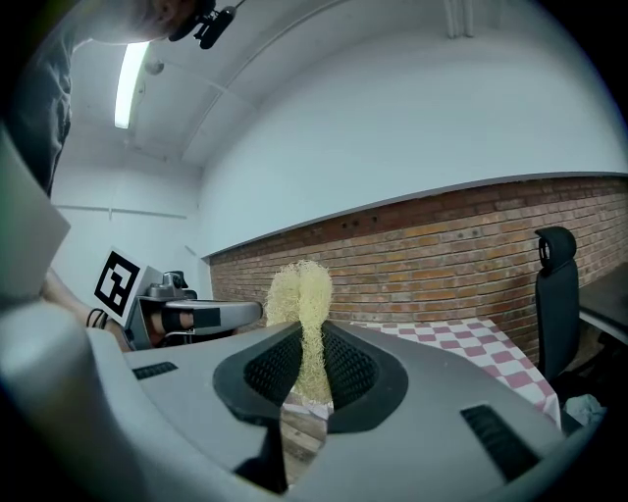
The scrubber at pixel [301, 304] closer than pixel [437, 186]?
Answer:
Yep.
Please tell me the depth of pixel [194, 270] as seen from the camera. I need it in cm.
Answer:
204.6 cm.
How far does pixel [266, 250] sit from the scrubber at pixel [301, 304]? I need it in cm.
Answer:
132.3 cm.
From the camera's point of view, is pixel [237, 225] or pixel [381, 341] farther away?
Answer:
Pixel [237, 225].
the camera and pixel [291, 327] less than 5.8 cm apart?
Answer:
Nope.
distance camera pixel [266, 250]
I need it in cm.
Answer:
135.9 cm.
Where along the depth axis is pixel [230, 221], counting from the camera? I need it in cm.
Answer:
149.2 cm.
